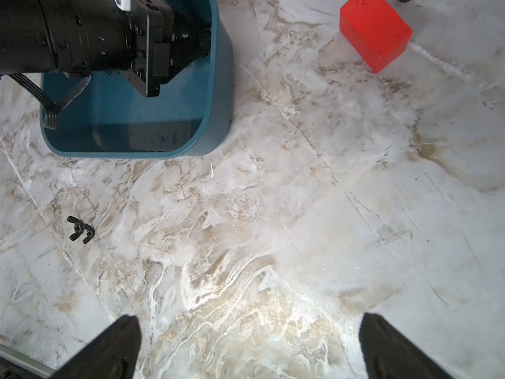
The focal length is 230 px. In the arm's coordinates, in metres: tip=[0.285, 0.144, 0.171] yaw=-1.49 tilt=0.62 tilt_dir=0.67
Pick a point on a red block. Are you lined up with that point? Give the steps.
Red block: at (373, 27)
Where the gripper would land if it went straight down: (308, 253)
Offset right in the picture: about 0.057 m
Offset up in the picture: about 0.183 m
Picture right, in the arm's axes = (cos(yaw), sin(yaw)) = (cos(-1.49), sin(-1.49)) = (0.081, -0.997)
Picture up, in the arm's axes = (-sin(yaw), cos(yaw)) = (0.997, 0.081)
Move = offset right * picture right + offset up * picture up = 0.057 * (0.081, -0.997) + 0.183 * (0.997, 0.081) = (0.187, -0.042) m
Goal = tip + move = (0.285, 0.144) + (0.187, -0.042) = (0.472, 0.102) m
Distance to move = sqrt(0.187^2 + (-0.042)^2) = 0.192 m
Lined up (within 0.02 m)? 0.192 >= 0.02, so no
